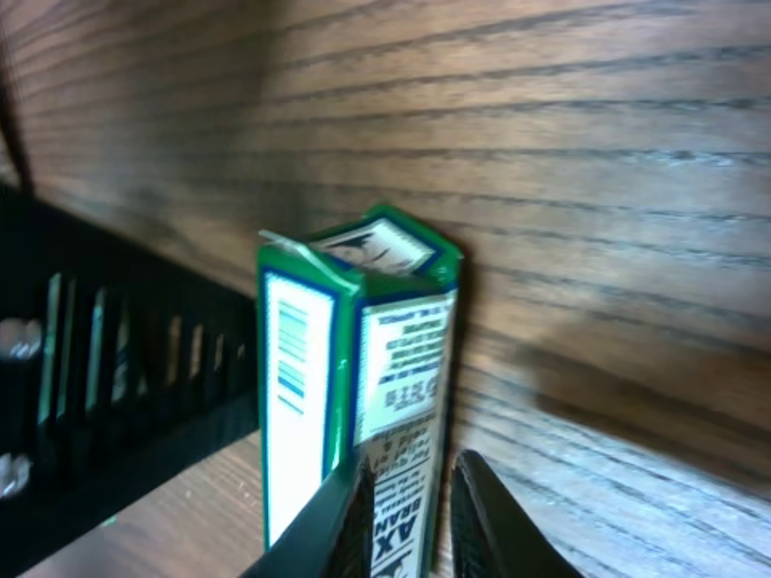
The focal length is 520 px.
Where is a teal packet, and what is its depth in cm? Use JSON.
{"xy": [357, 283], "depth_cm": 8.5}
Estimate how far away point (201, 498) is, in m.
0.203
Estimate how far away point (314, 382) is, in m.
0.094
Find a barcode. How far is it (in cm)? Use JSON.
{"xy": [293, 320], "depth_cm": 9.4}
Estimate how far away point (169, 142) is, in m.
0.157
